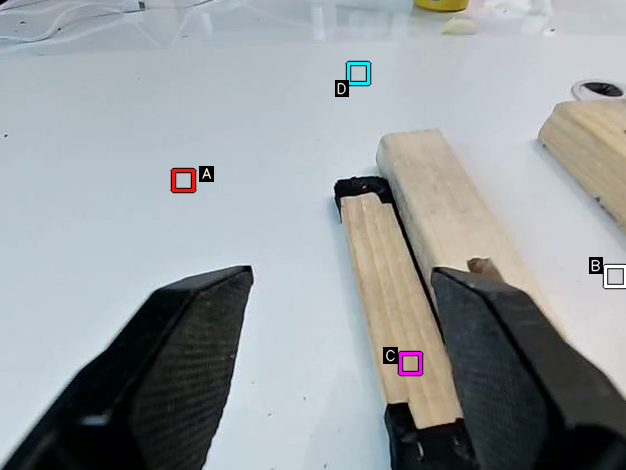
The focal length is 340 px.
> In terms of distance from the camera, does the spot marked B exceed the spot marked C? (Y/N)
Y
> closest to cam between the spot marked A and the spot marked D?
the spot marked A
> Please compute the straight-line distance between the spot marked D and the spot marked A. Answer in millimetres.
176 mm
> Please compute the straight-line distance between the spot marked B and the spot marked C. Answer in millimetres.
105 mm
